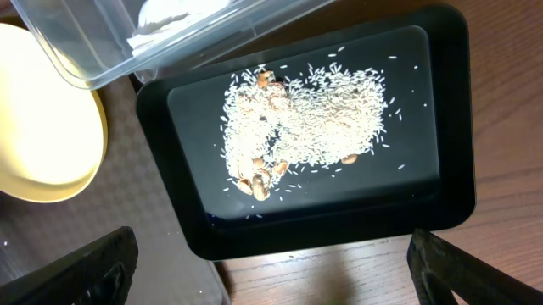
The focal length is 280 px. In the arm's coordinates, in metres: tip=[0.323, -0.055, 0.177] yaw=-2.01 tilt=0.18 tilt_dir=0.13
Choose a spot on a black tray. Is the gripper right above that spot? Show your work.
Black tray: pixel (385, 200)
Where the gripper would land: (288, 135)
Gap right in the picture ≈ 0.102 m
Gap up in the picture ≈ -0.067 m
Picture right, in the arm's axes = (cos(yaw), sin(yaw)) = (cos(-2.01), sin(-2.01)) = (-0.425, -0.905)
Picture up, in the arm's axes = (-sin(yaw), cos(yaw)) = (0.905, -0.425)
Move = gap right × picture right + gap up × picture up = 0.102 × (-0.425, -0.905) + (-0.067) × (0.905, -0.425) = (-0.104, -0.064) m
New position = tip + move = (0.323, -0.055) + (-0.104, -0.064) = (0.219, -0.119) m
Distance to move = √((-0.104)² + (-0.064)²) = 0.122 m
Lined up (within 0.02 m)? 0.122 ≥ 0.02, so no
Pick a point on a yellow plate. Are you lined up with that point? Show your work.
Yellow plate: pixel (53, 127)
Where the gripper would land: (288, 135)
Gap right in the picture ≈ -0.258 m
Gap up in the picture ≈ 0.001 m
Picture right, in the arm's axes = (cos(yaw), sin(yaw)) = (cos(-2.01), sin(-2.01)) = (-0.425, -0.905)
Picture up, in the arm's axes = (-sin(yaw), cos(yaw)) = (0.905, -0.425)
Move = gap right × picture right + gap up × picture up = -0.258 × (-0.425, -0.905) + 0.001 × (0.905, -0.425) = (0.111, 0.233) m
New position = tip + move = (0.323, -0.055) + (0.111, 0.233) = (0.434, 0.178) m
Distance to move = √(0.111² + 0.233²) = 0.258 m
Lined up (within 0.02 m)? 0.258 ≥ 0.02, so no
